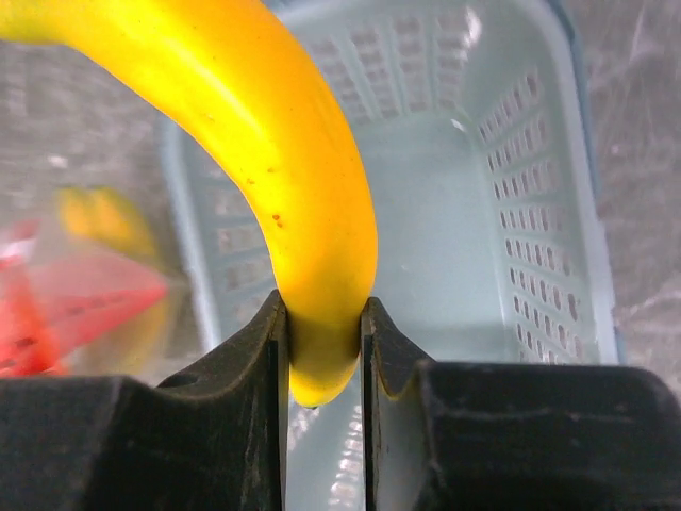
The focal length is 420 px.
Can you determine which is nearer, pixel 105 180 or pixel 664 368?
pixel 664 368

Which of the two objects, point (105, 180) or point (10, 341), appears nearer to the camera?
point (10, 341)

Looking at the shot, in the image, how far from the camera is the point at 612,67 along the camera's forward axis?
1.054 ft

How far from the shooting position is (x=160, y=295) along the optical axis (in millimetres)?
386

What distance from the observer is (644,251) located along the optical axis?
0.33 metres

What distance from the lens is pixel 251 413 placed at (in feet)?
0.26

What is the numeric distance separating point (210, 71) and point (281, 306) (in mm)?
70

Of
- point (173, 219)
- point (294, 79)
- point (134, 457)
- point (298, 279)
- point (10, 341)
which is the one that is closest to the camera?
point (134, 457)

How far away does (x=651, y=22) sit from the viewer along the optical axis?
31.4cm

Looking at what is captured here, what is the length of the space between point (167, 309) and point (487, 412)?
0.41 metres

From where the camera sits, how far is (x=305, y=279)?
11.7cm

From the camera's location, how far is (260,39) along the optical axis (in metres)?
0.09

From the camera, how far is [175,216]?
402 millimetres

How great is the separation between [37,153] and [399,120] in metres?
0.37

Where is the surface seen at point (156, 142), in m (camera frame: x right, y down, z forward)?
(-0.184, -0.106, 0.400)

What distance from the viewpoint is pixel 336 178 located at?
105mm

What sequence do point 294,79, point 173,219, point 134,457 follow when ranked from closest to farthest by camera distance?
point 134,457 < point 294,79 < point 173,219

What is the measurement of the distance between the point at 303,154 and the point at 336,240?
0.03 m

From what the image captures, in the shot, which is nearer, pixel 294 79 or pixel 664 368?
pixel 294 79

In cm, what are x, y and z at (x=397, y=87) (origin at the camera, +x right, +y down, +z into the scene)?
(3.4, -11.3, 28.8)

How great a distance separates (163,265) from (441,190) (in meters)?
0.27

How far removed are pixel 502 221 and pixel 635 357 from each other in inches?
6.22

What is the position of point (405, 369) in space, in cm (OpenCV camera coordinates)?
(1.1, 2.3, 8.1)
